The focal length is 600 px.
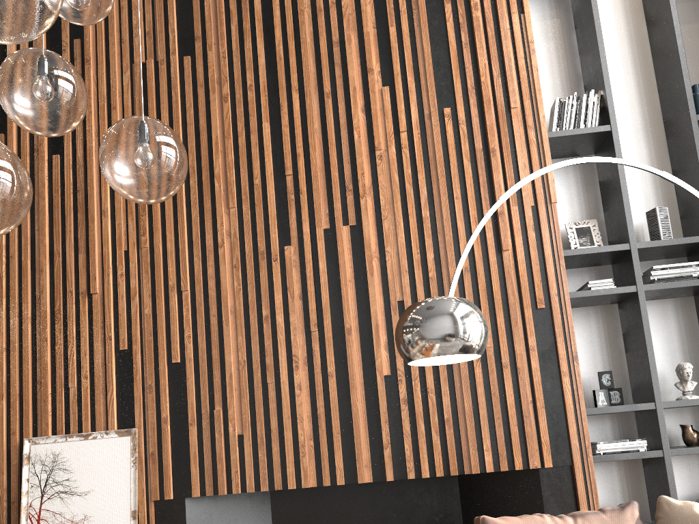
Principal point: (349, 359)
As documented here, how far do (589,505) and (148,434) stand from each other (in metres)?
2.69

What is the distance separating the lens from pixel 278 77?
13.0 ft

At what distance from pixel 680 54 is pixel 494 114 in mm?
1352

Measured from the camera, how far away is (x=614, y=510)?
2597 millimetres

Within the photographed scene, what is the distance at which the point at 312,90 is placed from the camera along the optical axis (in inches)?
156

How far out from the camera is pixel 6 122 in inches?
161

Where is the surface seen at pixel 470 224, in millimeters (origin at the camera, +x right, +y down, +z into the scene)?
(763, -847, 3761)

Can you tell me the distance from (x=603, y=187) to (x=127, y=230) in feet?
10.7

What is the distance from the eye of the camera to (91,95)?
13.2 feet

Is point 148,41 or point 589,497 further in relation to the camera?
point 148,41

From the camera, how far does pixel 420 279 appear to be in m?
3.71

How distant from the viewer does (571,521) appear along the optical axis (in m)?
2.55

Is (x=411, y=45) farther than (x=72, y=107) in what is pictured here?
Yes

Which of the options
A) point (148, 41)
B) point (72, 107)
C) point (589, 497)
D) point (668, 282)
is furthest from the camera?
point (148, 41)

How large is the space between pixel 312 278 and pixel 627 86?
2.73 metres

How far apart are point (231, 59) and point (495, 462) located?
3.16m

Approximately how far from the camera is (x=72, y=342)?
3.82m

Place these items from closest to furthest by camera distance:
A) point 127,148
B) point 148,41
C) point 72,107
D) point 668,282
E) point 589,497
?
point 127,148 → point 72,107 → point 589,497 → point 668,282 → point 148,41

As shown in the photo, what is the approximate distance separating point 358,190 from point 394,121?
0.52 m

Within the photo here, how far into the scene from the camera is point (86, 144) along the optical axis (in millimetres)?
4025

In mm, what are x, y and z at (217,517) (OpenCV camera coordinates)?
(-837, 1003, 3785)

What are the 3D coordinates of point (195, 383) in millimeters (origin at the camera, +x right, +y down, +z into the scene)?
(-965, 154, 3746)

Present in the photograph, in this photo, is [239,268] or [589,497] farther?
[239,268]
